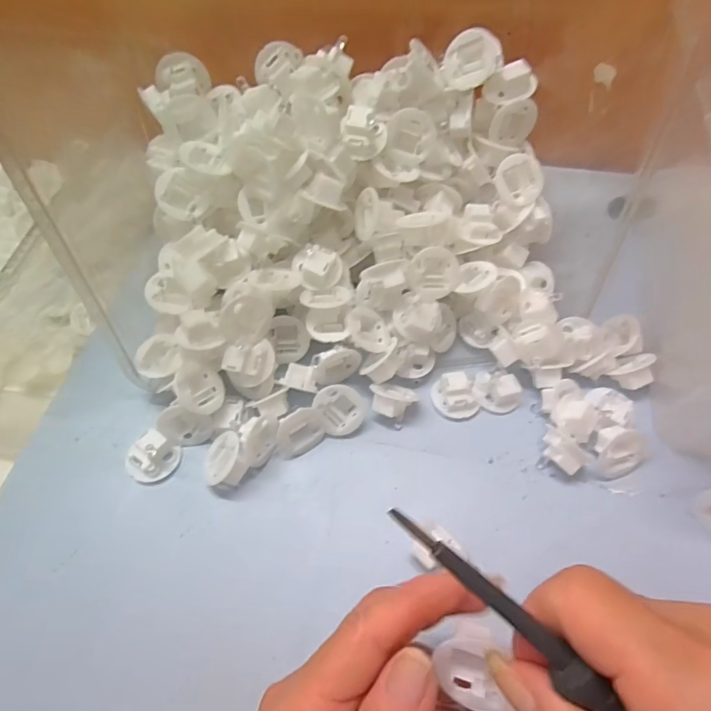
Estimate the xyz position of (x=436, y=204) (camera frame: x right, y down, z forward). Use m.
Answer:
(0.055, -0.102, 0.326)

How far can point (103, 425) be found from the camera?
1.034 feet

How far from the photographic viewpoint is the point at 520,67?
303 mm

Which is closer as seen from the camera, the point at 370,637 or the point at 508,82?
the point at 370,637

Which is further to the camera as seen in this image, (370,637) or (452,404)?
(452,404)

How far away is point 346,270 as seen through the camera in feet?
1.076

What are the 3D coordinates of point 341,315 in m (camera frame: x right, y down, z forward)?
(-0.009, -0.026, 0.315)

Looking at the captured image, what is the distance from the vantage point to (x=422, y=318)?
305mm

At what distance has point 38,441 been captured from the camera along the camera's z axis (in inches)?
11.98

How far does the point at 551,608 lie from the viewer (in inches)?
5.63

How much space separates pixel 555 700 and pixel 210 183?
12.20 inches

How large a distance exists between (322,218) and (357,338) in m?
0.095

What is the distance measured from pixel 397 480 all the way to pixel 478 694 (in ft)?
0.439

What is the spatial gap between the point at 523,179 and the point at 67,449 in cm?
34.7

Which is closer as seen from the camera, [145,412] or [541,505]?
[541,505]

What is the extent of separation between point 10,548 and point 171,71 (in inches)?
11.79

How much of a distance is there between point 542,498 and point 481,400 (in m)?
0.071

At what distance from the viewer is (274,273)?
316 mm

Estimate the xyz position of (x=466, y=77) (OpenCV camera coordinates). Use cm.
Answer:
(7.0, -17.4, 30.3)

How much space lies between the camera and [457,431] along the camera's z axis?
314 millimetres

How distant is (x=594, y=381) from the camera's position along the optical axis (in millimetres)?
328
